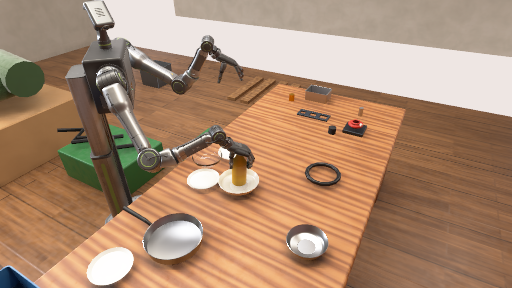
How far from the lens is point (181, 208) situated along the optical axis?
1594 millimetres

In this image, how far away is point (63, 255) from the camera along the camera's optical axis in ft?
7.923

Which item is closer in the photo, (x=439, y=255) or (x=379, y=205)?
(x=439, y=255)

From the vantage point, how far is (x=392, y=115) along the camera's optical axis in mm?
2376

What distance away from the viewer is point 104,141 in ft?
6.086

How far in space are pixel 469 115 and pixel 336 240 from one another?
12.393 ft

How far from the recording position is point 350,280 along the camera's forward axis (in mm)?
2214

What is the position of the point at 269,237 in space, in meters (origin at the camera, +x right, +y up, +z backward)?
(0.061, -0.424, -1.435)

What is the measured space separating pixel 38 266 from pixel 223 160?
167.2 cm

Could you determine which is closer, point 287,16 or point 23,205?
point 23,205

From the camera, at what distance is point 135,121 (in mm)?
1470

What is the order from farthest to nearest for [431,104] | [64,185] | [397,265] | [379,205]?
[431,104], [64,185], [379,205], [397,265]

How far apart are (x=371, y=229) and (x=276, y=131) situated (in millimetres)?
1190

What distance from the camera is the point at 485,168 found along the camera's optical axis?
127.53 inches

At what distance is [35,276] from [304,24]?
722.7cm

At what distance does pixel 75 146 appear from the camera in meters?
3.086

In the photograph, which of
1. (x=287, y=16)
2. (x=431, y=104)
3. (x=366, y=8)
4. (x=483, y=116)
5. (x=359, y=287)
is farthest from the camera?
(x=287, y=16)

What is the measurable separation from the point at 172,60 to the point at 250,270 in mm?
5523

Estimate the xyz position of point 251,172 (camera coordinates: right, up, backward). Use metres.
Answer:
(-0.025, -0.160, -1.773)

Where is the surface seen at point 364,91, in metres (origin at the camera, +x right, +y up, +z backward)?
(1.659, 0.803, -4.838)

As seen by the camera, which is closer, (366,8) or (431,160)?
(431,160)

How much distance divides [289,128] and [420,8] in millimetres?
5812

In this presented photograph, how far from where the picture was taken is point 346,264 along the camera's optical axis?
1.314 meters
